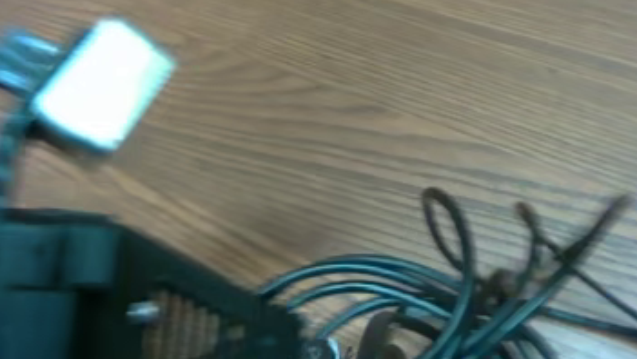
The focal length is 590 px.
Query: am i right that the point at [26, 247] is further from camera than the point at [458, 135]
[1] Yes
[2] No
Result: [2] No
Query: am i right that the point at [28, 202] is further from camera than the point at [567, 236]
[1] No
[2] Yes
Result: [2] Yes
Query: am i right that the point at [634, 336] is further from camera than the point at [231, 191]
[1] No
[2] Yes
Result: [1] No
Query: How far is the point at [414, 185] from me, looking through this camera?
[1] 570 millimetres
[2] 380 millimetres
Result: [2] 380 millimetres
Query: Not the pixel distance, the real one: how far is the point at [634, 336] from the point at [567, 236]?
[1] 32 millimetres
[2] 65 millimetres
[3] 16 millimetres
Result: [2] 65 millimetres
